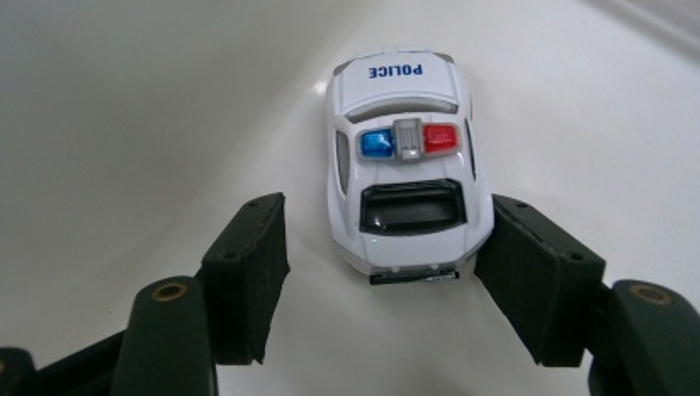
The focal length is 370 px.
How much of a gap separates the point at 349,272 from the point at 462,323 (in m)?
0.037

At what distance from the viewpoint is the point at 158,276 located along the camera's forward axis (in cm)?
11.6

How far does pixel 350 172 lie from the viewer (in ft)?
0.268

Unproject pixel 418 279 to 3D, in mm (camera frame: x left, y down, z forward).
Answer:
(-19, 23, 104)

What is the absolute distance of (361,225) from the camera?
0.082m

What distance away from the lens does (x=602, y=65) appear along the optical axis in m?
0.117

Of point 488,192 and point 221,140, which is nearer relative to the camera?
point 488,192

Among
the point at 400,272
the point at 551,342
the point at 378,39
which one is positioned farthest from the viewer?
the point at 378,39

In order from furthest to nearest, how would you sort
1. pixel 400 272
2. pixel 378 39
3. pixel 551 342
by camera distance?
1. pixel 378 39
2. pixel 400 272
3. pixel 551 342

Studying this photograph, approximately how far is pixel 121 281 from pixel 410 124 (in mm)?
96

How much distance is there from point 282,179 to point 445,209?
0.058 metres

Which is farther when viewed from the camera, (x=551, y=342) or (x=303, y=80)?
(x=303, y=80)

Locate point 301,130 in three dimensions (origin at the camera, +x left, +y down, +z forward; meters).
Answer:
(0.016, -0.022, 0.120)

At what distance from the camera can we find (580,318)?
0.224 feet

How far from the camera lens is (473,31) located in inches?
4.78

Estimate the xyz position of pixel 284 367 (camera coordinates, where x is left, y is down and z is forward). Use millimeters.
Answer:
(20, 51, 111)

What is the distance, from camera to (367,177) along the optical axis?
0.081 meters

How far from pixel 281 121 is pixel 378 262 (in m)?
0.062

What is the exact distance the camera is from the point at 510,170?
4.51 inches

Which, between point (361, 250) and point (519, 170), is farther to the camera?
point (519, 170)

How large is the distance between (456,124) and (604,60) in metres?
0.073

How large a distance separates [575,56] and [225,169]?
11.7cm

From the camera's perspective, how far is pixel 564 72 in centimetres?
11.7
